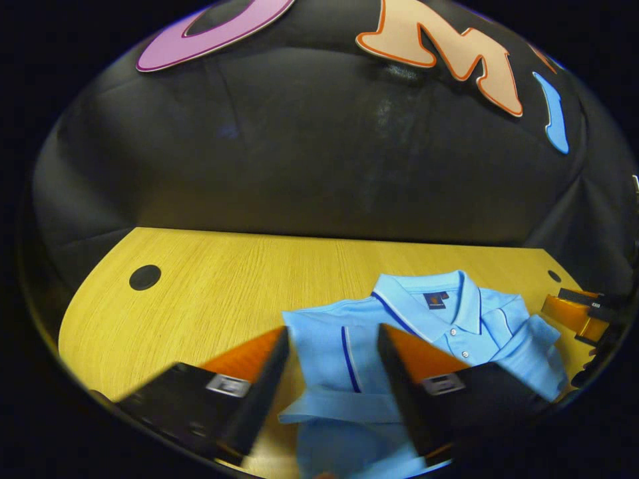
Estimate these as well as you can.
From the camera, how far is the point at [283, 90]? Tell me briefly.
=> Depth: 18.1 cm.
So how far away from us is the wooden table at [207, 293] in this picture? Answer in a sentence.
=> It's about 21.5 cm away.
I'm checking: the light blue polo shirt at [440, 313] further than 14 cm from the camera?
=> yes
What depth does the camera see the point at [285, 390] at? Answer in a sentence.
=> I'd estimate 13.1 cm.
